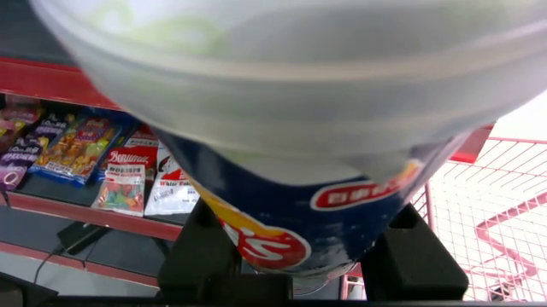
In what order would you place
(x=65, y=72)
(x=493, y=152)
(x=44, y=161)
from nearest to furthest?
(x=65, y=72)
(x=493, y=152)
(x=44, y=161)

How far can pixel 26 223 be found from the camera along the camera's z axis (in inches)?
41.35

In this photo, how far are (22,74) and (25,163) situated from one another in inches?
21.95

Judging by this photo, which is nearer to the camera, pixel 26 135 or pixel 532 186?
pixel 532 186

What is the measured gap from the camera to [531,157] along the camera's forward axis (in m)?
0.541

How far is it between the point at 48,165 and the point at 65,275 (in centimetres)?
54.3

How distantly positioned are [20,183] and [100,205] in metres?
0.232

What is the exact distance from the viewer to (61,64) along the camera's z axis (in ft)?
1.031

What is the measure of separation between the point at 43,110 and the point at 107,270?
0.582 metres

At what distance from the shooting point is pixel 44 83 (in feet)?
1.062

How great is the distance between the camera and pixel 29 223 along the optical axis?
105.2cm

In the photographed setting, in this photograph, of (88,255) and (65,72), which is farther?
(88,255)

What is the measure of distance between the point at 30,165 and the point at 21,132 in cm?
13.8

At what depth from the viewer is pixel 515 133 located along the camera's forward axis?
0.511m

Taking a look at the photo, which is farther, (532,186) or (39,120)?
(39,120)

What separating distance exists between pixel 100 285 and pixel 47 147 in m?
0.556

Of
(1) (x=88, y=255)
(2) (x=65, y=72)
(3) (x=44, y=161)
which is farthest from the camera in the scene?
(1) (x=88, y=255)

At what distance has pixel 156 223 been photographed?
65.7 centimetres

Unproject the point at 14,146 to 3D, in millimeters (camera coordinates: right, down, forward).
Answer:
(-692, -20, 771)

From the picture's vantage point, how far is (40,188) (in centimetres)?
70.3

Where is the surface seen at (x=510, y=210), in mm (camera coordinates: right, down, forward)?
(558, 132, 660)

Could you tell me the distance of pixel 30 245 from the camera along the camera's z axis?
39.87 inches

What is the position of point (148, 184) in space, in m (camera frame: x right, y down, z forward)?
(-0.296, 0.075, 0.685)
